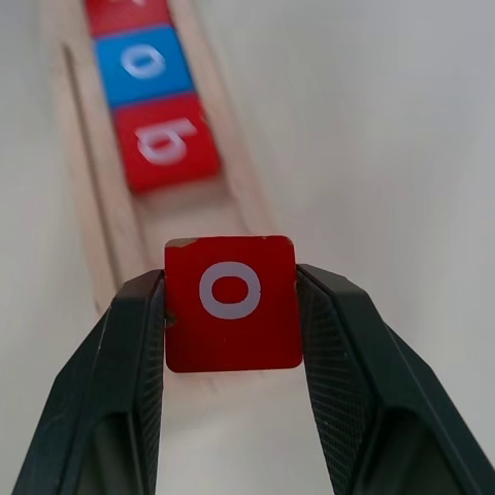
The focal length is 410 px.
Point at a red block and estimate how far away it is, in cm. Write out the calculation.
Position in the image: (230, 286)
Endpoints: (229, 238), (234, 370)
Apparent span = √((234 - 229)² + (370 - 238)²) = 132 px
Actual span ≈ 3.1 cm
Distance = focal length · actual span / apparent span = 410 · 3.1 / 132 = 9.6 cm
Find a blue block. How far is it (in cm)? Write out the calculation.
Position in the image: (143, 66)
Endpoints: (101, 74), (183, 55)
Apparent span = √((183 - 101)² + (74 - 55)²) = 84 px
Actual span ≈ 3.3 cm
Distance = focal length · actual span / apparent span = 410 · 3.3 / 84 = 16.1 cm
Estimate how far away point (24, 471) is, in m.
0.054
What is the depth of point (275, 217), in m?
0.147
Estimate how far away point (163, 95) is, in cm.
15.5
